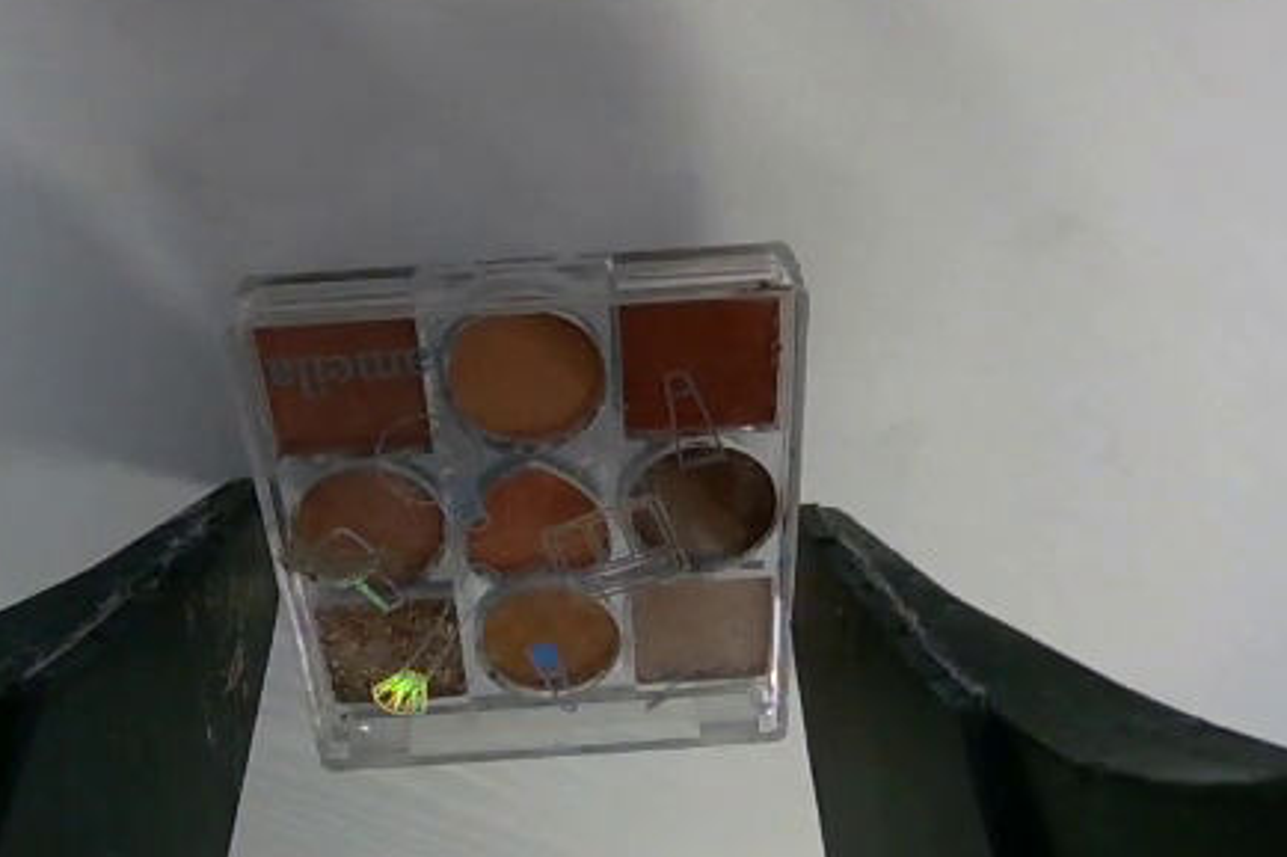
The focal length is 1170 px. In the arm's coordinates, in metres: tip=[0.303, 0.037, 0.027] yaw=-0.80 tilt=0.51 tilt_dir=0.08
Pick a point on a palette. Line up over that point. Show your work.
Palette: pixel (526, 464)
Going straight down, the gripper lands at: (534, 523)
Offset right in the picture ≈ -0.004 m
Offset up in the picture ≈ 0.016 m
Picture right, in the arm's axes = (cos(yaw), sin(yaw)) = (cos(-0.80), sin(-0.80)) = (0.697, -0.717)
Picture up, in the arm's axes = (-sin(yaw), cos(yaw)) = (0.717, 0.697)
Move = offset right * picture right + offset up * picture up = -0.004 * (0.697, -0.717) + 0.016 * (0.717, 0.697) = (0.009, 0.014) m
New position = tip + move = (0.303, 0.037) + (0.009, 0.014) = (0.312, 0.051) m
Length of the move = sqrt(0.009^2 + 0.014^2) = 0.017 m
Lined up before the move (within 0.02 m)? 0.017 < 0.02, so yes
